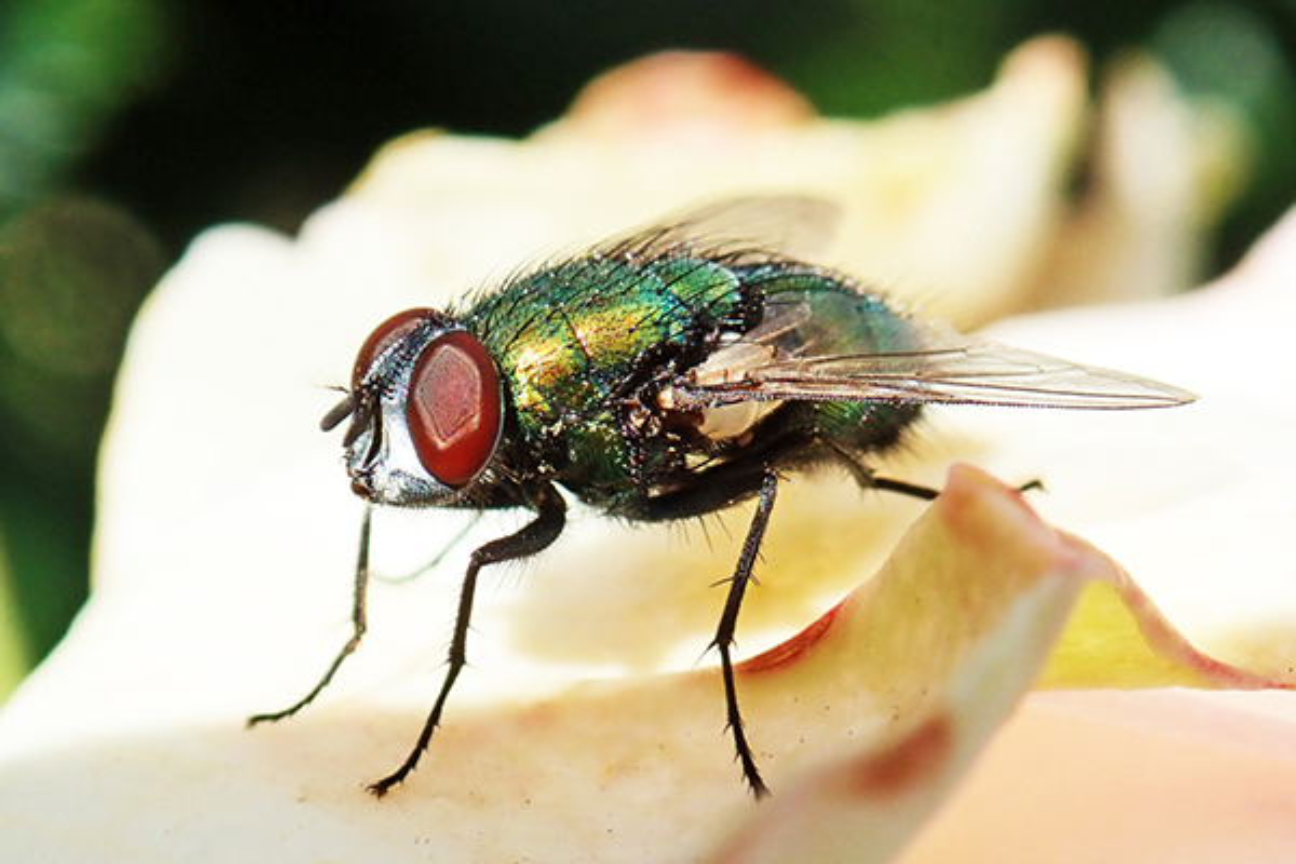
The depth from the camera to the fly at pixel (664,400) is 3.2 cm.
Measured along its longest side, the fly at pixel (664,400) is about 1.1 cm.
